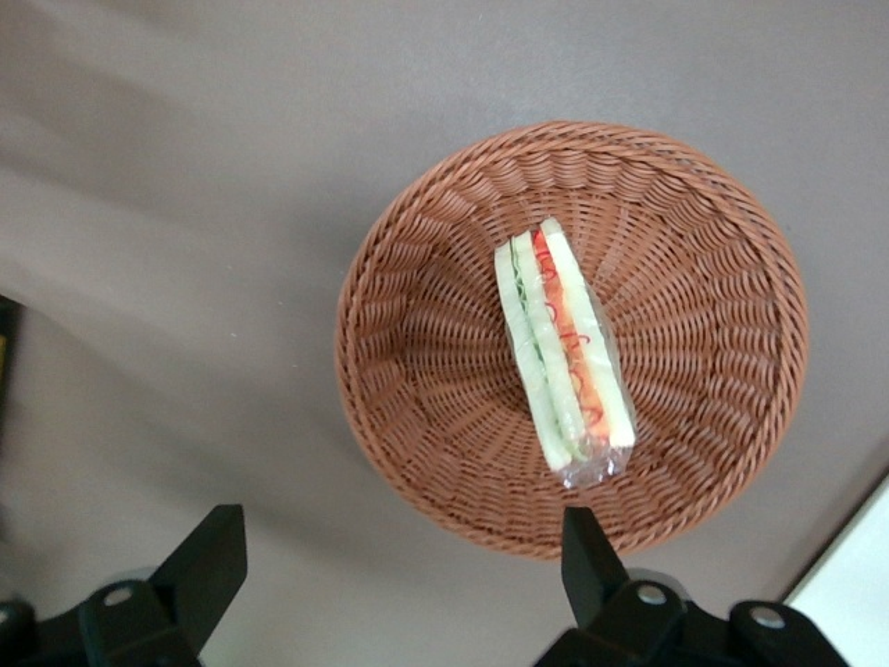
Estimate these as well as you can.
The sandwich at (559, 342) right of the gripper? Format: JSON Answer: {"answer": true}
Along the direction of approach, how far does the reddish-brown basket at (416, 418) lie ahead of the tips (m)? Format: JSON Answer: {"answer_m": 0.240}
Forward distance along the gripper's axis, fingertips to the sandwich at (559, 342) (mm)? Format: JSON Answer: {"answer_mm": 145}
